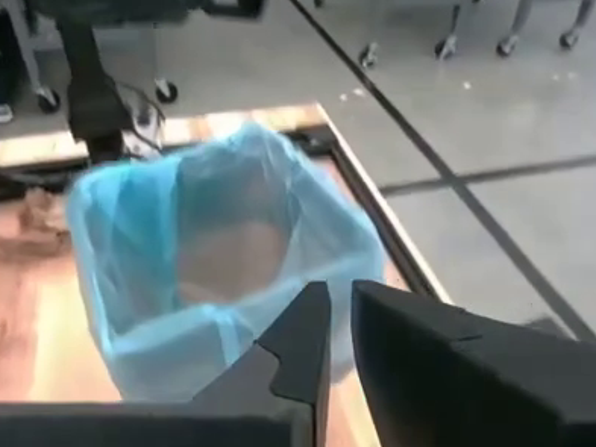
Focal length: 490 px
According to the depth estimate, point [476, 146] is 2499 mm from the camera.
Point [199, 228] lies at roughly 469 mm from the camera.
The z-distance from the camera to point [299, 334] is 77 mm.
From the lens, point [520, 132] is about 2623 mm away.
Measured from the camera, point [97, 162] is 752 mm away.
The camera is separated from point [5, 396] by 508 mm.
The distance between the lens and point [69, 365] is 538 mm.
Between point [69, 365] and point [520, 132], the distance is 2617 mm.
